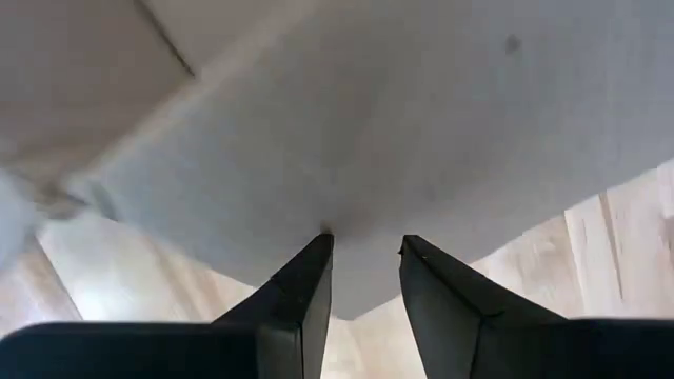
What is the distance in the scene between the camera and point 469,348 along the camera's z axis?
0.062m

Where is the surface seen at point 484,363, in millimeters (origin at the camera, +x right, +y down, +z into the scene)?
(25, 29, 57)

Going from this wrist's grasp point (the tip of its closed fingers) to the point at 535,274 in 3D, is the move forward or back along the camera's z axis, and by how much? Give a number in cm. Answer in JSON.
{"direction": "forward", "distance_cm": 7.0}

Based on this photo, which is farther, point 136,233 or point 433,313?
point 136,233

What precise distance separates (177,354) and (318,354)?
47 millimetres

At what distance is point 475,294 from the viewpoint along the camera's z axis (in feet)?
0.217

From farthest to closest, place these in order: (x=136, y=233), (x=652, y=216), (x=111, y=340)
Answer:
(x=136, y=233), (x=652, y=216), (x=111, y=340)

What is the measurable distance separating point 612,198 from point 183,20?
8.93 inches

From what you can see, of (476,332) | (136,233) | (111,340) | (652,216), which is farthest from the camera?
(136,233)

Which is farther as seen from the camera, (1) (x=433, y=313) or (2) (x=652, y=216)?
(2) (x=652, y=216)

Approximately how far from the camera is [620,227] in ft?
0.539

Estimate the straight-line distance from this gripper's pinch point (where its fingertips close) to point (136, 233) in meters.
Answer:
0.165

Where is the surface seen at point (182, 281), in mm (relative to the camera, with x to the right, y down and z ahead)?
(-95, 57, 212)

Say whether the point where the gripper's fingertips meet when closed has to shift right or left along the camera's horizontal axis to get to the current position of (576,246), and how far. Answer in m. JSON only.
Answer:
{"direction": "right", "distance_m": 0.112}

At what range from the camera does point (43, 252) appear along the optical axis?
22.2cm

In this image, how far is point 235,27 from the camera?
168mm

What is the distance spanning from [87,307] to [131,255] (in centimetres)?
5.7

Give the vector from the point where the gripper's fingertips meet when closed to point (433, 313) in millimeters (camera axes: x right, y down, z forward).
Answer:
(12, 9, -31)

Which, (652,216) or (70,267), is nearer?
(652,216)

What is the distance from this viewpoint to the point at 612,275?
0.564 ft

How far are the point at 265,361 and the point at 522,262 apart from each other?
178 mm

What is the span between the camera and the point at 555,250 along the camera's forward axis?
0.570 ft

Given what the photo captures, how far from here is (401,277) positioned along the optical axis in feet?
0.329

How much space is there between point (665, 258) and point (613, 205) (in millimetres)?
35

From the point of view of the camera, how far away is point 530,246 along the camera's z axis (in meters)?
0.176

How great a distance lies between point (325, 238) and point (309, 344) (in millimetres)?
40

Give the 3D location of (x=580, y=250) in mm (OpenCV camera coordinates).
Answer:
(125, 30, 171)
